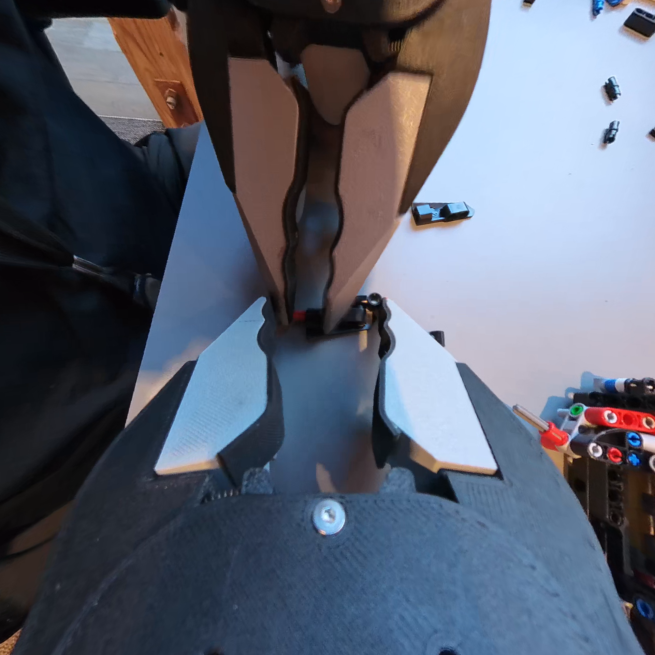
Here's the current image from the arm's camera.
Operator: how far is the spot at column 164, row 235 from the spot at column 318, row 178 in real life
Reply in plain English.
Robot: That's roughly 5.0 in.
Operator: Could you estimate how far the spot at column 195, row 324 is from the camera? Reply in plain English.
Robot: About 5.9 in.
Operator: If you measured straight from the spot at column 112, row 25 to the spot at column 184, row 54 with a ruler, what would you get? Reply in plain English.
Robot: About 6.8 in, straight-line.
Operator: How far from the camera would you say the spot at column 206, row 472 is? Reply in plain English.
Robot: 2.4 in.
Operator: Depth-wise, which is further back, the spot at column 184, row 54 or the spot at column 164, row 235? Reply in plain English.
Robot: The spot at column 184, row 54, it's more distant.
Operator: Let me check the distance from the spot at column 525, row 313 to the spot at column 206, row 472. Reply in plain English.
Robot: That's roughly 6.8 in.
Operator: Work out how far the spot at column 112, row 25 is from the camera's viewpoint. Reply in plain English.
Robot: The spot at column 112, row 25 sits about 28.3 in away.
